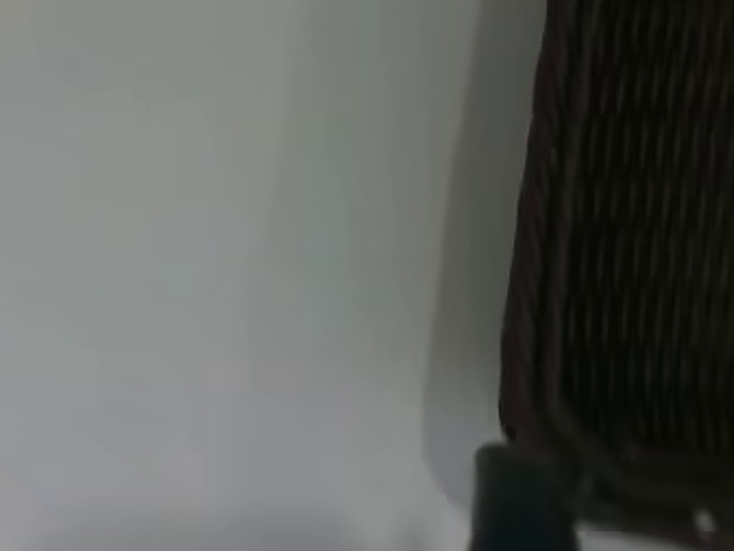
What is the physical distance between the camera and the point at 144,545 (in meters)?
0.438

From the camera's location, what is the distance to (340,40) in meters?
0.486

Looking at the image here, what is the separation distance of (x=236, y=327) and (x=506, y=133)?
12.0 cm

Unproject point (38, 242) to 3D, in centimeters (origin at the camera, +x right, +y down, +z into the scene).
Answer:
(-11.3, -1.1, 46.0)

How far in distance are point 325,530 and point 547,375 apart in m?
0.127

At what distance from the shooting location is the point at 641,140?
18.31 inches

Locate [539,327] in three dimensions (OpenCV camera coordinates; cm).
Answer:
(4.5, 1.4, 35.2)

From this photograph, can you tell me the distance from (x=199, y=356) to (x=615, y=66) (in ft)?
0.581

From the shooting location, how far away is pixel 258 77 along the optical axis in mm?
480

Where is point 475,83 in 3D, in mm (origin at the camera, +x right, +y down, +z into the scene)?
(40, -70, 485)

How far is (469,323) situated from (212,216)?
0.097m

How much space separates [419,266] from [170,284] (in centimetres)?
8.6

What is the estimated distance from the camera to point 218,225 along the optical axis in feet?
1.528

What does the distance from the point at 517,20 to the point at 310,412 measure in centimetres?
16.5

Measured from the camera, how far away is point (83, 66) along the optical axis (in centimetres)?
47.7

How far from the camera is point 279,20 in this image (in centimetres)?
48.6

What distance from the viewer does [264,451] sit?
1.470ft

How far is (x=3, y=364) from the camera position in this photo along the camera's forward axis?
17.68 inches
